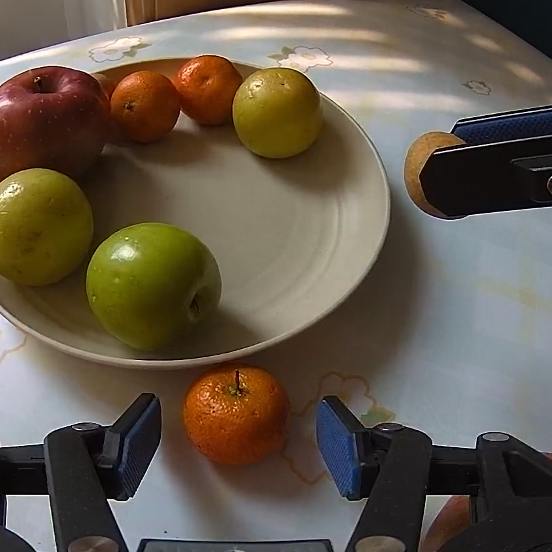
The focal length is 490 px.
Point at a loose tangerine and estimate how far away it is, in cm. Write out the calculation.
Position in the image: (236, 414)
Edges: (181, 415), (288, 415)
Size in pixels = 288 - 181 = 107 px
Physical size ≈ 3.5 cm
Depth = focal length · physical size / size in pixels = 490 · 3.5 / 107 = 16.0 cm
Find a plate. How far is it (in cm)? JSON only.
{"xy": [311, 215], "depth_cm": 22.9}
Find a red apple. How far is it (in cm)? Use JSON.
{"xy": [44, 120], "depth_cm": 18.3}
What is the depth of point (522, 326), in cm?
20.4
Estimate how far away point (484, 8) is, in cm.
47.4
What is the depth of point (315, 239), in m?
0.219
